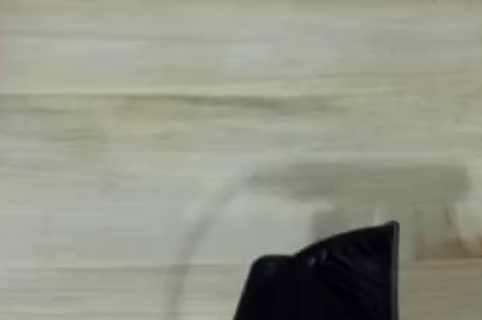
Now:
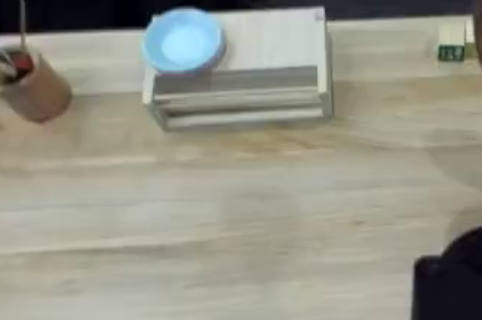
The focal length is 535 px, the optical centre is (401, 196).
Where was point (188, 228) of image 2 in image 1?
[305, 79]
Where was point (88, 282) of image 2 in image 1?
[193, 137]
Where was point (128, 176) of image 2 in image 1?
[223, 5]
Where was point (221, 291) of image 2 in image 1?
[349, 158]
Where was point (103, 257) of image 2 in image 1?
[206, 108]
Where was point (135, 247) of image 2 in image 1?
[244, 98]
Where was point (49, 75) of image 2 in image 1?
out of view
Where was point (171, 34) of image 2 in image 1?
out of view
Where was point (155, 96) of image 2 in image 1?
out of view
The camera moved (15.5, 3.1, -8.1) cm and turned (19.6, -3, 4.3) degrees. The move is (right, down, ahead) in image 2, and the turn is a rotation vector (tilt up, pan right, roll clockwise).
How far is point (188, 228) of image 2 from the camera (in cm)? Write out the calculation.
Match in image 1: (305, 79)
Lens distortion: small
Corrected for the turn = (305, 79) rotated by (-19.6, 3, -4.3) degrees = (334, 271)
Shift in x = 334 - 188 = 146 px
Pixels from centre = 334 - 401 = -67 px
Depth = (focal length * move right - pixels from centre * move ahead) / shift = (535 * 15.5 - (-67) * (-8.1)) / 146 = (8292.5 - 542.7) / 146 = 7749.8 / 146 = 53.1 cm
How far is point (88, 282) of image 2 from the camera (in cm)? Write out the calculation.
Match in image 1: (193, 137)
Lens distortion: small
Corrected for the turn = (193, 137) rotated by (-19.6, 3, -4.3) degrees = (223, 337)
Shift in x = 223 - 88 = 135 px
Pixels from centre = 223 - 401 = -178 px
Depth = (focal length * move right - pixels from centre * move ahead) / shift = (535 * 15.5 - (-178) * (-8.1)) / 135 = (8292.5 - 1441.8) / 135 = 6850.7 / 135 = 50.7 cm
